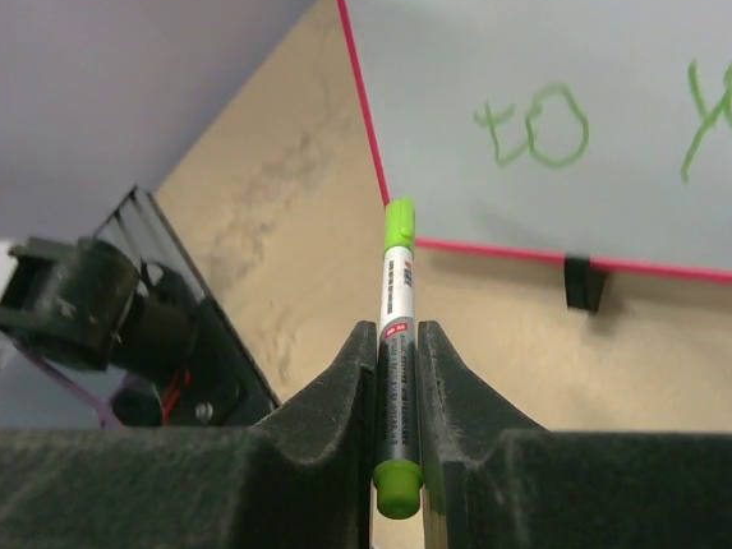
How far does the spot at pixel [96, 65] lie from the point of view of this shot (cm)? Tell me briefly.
The spot at pixel [96, 65] sits about 62.0 cm away.
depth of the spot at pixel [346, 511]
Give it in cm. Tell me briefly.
Somewhere near 6.6 cm.
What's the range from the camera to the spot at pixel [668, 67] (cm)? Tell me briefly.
Around 22.6 cm.
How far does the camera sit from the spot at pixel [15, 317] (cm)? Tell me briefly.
Approximately 38.7 cm.
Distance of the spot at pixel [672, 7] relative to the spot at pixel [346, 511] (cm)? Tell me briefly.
~23.9 cm
